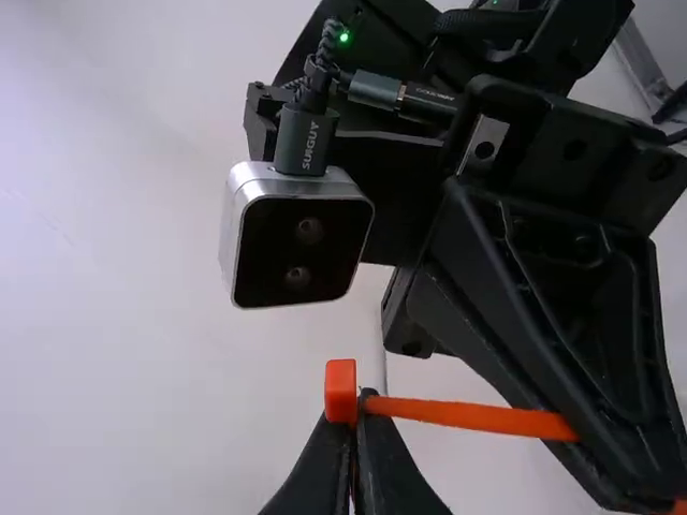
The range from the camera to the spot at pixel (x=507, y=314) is 102 millimetres.
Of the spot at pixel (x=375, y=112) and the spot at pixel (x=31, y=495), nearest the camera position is the spot at pixel (x=375, y=112).
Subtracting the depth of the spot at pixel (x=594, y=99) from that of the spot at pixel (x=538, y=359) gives -767 millimetres.
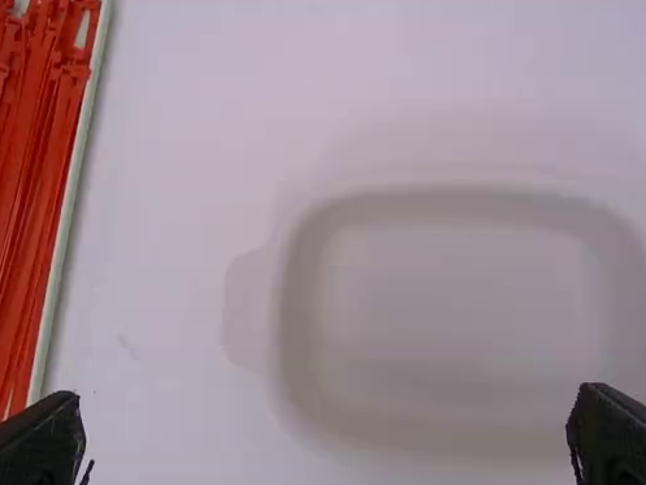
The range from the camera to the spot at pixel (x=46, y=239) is 322 millimetres.
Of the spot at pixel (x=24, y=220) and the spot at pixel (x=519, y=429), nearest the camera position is the spot at pixel (x=519, y=429).
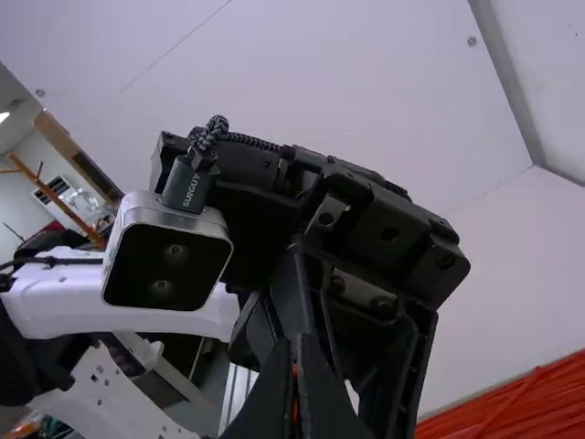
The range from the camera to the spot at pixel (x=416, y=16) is 643 millimetres.
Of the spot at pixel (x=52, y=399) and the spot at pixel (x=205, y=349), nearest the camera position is the spot at pixel (x=52, y=399).
